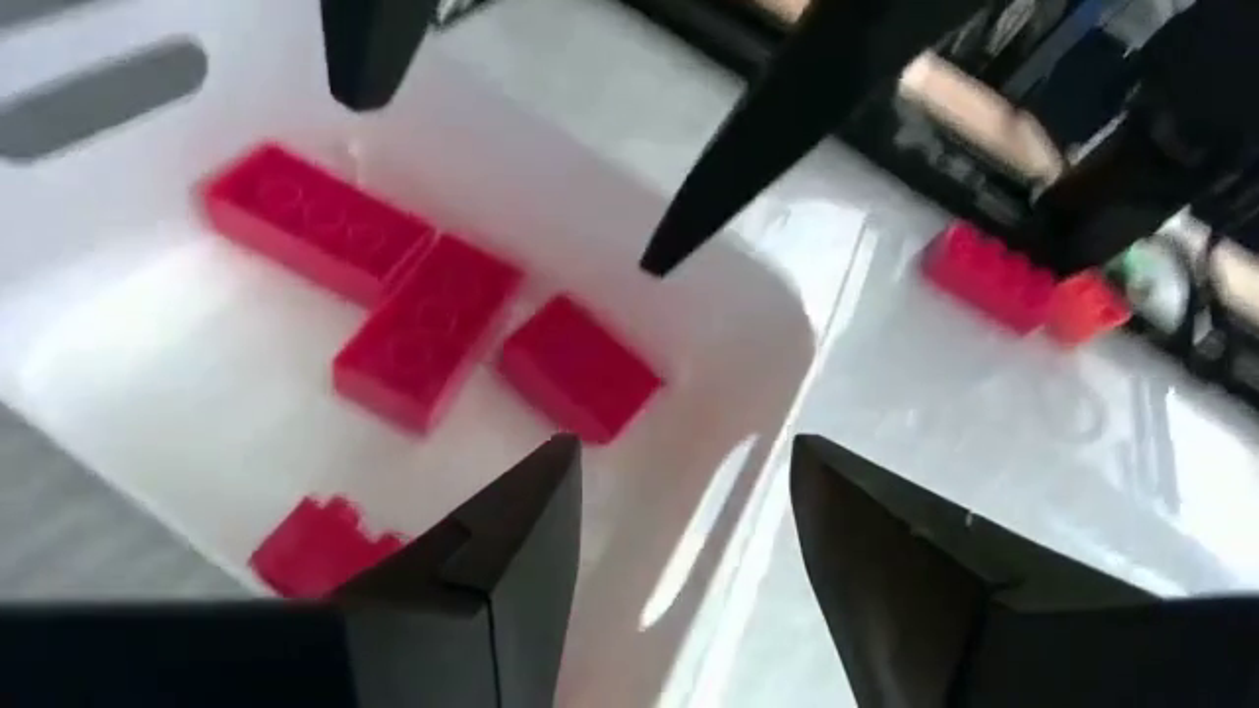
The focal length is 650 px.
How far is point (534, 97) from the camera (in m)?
0.33
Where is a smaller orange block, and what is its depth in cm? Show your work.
Position in the image: (1090, 311)
Opposite edges: (1048, 323), (1114, 292)
Size in pixels = sqrt((1114 - 1048)**2 + (323 - 292)**2) = 73 px
True size ~ 4.0 cm
Distance = focal length * true size / size in pixels = 650 * 4.0 / 73 = 35.6 cm
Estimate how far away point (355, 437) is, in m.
0.20
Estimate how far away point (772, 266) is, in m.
0.19
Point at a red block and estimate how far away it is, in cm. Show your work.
Position in the image: (286, 209)
Opposite edges: (219, 174), (403, 268)
Size in pixels = sqrt((403 - 219)**2 + (268 - 174)**2) = 207 px
True size ~ 6.7 cm
Distance = focal length * true size / size in pixels = 650 * 6.7 / 207 = 21.0 cm
